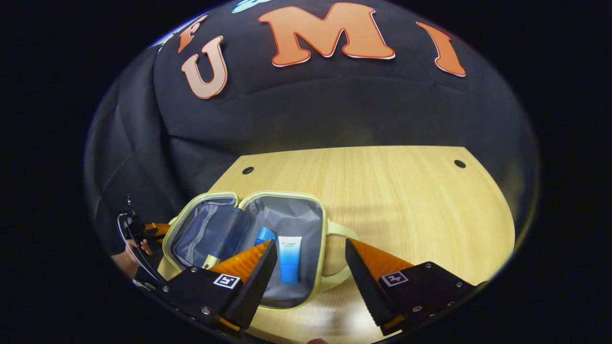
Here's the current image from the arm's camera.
**Relative to the camera, is the blue bottle seen at (264,235) nearer than the pale yellow suitcase seen at (282,197)? Return a boolean.**
true

**Tell me if the white-and-blue tube seen at (289,253) is beyond 18 centimeters from the camera. Return a boolean.**
true

**Nearer to camera: the wooden table seen at (406,200), or the point at (410,254)?**
the point at (410,254)

**Distance of the point at (345,208) from camera < 20 centimeters? Return a boolean.**
false

**Give me the range from the camera to the point at (251,67). A rough figure will do.**
36 centimeters

